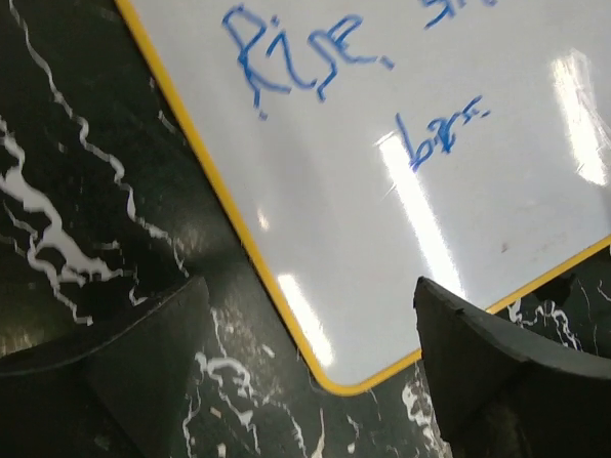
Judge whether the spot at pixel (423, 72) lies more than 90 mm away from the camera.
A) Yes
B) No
A) Yes
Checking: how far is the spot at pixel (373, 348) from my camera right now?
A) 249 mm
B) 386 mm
A) 249 mm
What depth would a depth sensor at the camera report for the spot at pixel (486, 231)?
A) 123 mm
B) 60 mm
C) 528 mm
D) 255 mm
D) 255 mm
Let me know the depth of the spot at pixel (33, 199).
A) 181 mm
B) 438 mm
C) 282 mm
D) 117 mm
A) 181 mm
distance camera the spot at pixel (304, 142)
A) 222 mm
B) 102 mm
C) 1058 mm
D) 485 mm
A) 222 mm
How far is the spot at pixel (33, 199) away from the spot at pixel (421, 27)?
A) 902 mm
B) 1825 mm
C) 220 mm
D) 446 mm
C) 220 mm
